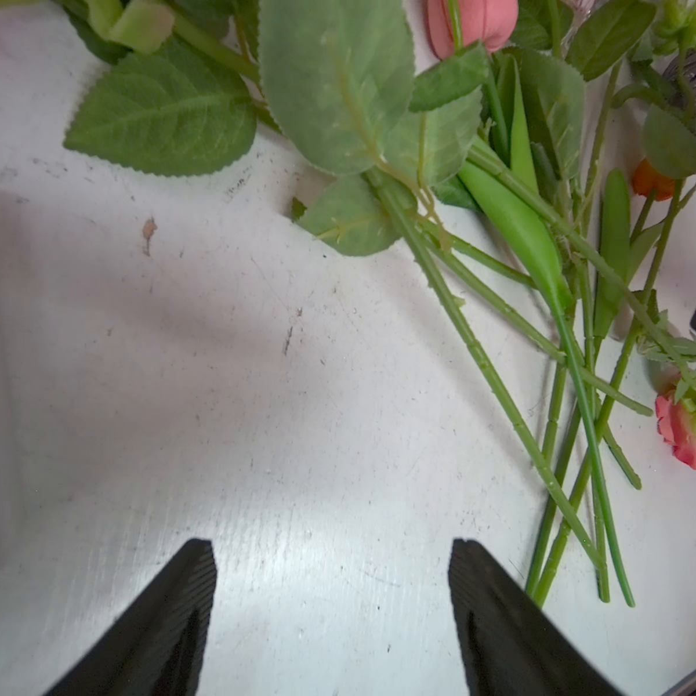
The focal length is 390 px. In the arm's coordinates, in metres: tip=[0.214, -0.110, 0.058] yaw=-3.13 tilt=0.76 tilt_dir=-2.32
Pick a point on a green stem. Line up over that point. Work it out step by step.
Green stem: at (375, 177)
Going straight down, the gripper lands at: (252, 502)
Offset right in the image ≈ 0.026 m
Offset up in the image ≈ 0.102 m
Image right, in the arm's axes = (cos(yaw), sin(yaw)) = (cos(-3.13), sin(-3.13)) = (-1.000, -0.012)
Image up, in the arm's axes = (-sin(yaw), cos(yaw)) = (0.012, -1.000)
Move = offset right * image right + offset up * image up = 0.026 * (-1.000, -0.012) + 0.102 * (0.012, -1.000) = (-0.025, -0.102) m
New position = tip + move = (0.214, -0.110) + (-0.025, -0.102) = (0.189, -0.212) m
Length of the move = sqrt((-0.025)^2 + (-0.102)^2) = 0.105 m
Already lined up (within 0.02 m)? 0.105 >= 0.02, so no
